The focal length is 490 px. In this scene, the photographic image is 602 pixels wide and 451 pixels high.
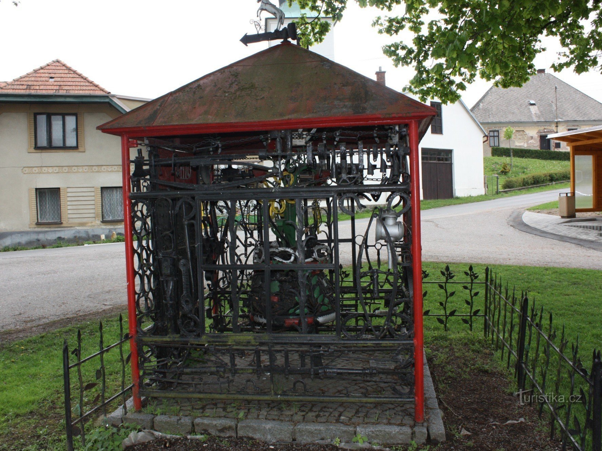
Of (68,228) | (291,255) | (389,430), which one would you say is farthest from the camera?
(68,228)

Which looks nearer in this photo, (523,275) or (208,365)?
(208,365)

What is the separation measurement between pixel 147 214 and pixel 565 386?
4.21m

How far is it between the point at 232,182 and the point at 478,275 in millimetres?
6371

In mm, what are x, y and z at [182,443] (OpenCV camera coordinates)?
(-946, 1736, 3900)

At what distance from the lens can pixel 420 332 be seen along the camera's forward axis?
12.8 ft

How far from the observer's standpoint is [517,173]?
3638 centimetres

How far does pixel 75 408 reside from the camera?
3.88 meters

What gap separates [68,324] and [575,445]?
21.5 feet

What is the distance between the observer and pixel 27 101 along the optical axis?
20617 millimetres

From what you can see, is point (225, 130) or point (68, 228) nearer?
point (225, 130)

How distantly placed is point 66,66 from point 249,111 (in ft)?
72.8

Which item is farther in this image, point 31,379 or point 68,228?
point 68,228

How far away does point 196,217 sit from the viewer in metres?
4.17

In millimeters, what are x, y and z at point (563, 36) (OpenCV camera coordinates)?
(4499, -3244, 8331)

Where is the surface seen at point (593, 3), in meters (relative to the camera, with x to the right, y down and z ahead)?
(3.80, -2.88, 6.29)

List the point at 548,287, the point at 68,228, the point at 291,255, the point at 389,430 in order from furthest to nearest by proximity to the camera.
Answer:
1. the point at 68,228
2. the point at 548,287
3. the point at 291,255
4. the point at 389,430

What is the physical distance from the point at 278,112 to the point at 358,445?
264 cm

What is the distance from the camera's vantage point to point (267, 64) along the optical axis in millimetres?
4422

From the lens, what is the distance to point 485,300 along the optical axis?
247 inches

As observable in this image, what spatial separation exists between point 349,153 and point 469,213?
1803 cm

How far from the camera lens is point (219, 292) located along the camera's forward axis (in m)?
5.70

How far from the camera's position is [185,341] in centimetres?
420
